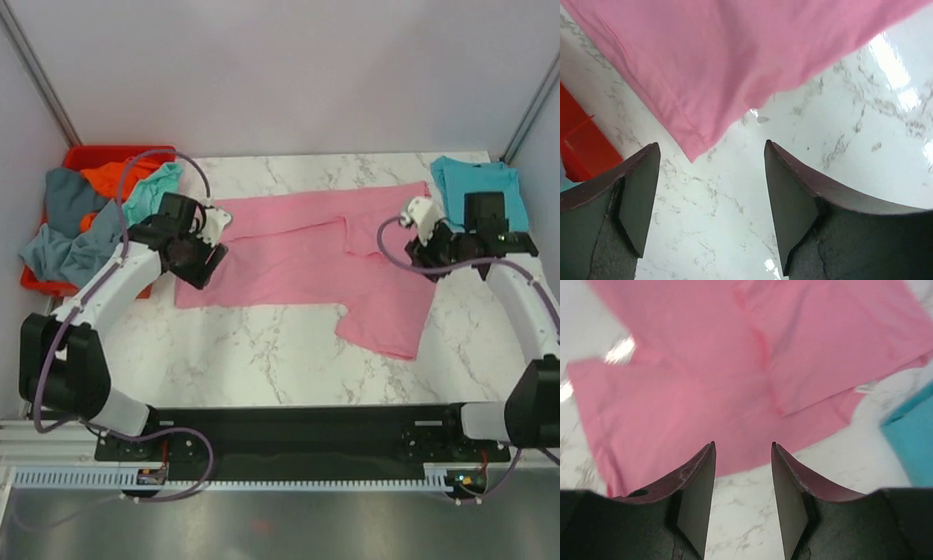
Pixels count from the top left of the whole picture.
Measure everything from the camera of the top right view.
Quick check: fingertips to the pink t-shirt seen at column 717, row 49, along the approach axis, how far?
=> 10.6 cm
